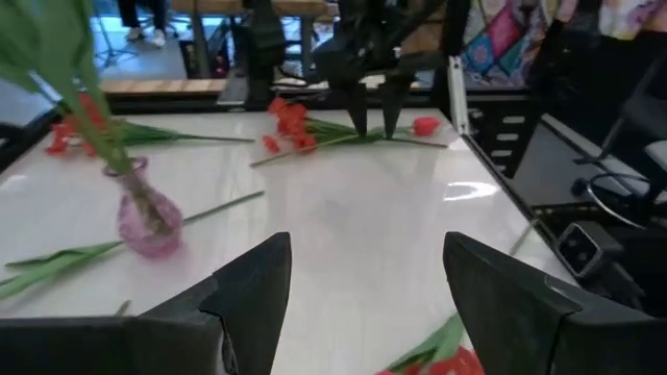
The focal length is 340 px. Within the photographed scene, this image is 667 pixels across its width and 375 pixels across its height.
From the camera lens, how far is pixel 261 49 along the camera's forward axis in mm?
581

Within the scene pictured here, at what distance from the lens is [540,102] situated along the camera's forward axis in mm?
701

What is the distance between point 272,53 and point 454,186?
0.388 meters

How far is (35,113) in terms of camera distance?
1.872 ft

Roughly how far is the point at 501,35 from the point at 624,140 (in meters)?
1.247

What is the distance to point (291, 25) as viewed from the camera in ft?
1.992

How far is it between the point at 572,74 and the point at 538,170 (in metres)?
1.484

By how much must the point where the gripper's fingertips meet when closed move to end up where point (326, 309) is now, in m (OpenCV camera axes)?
(-0.020, 0.093, 0.208)

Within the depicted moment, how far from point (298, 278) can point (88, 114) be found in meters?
0.229

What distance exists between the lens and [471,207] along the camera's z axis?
0.444 meters

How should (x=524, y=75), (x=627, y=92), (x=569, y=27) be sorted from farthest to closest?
(x=524, y=75), (x=627, y=92), (x=569, y=27)

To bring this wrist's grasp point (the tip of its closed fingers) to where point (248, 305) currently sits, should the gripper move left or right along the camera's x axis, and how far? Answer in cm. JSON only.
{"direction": "left", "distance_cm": 2.8}

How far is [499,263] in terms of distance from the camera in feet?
0.264

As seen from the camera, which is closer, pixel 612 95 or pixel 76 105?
pixel 76 105

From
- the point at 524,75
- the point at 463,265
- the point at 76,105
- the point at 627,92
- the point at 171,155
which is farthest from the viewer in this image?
the point at 524,75

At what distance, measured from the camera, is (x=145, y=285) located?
33.3 centimetres

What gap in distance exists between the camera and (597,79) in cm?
211.0

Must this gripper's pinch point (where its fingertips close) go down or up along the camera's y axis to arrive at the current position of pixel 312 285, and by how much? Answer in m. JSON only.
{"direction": "down", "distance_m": 0.077}

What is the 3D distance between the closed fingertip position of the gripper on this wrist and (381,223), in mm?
311

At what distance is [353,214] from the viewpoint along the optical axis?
0.427m

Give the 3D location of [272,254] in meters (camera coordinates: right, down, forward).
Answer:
(-0.017, 0.017, 0.088)

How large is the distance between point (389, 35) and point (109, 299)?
401 millimetres

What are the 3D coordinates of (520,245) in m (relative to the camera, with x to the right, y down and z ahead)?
(0.215, 0.064, 0.392)

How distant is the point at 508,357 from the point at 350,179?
417 millimetres

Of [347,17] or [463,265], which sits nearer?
[463,265]

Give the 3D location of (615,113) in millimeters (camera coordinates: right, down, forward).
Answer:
(1692, -472, 2029)

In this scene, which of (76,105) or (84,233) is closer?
(76,105)
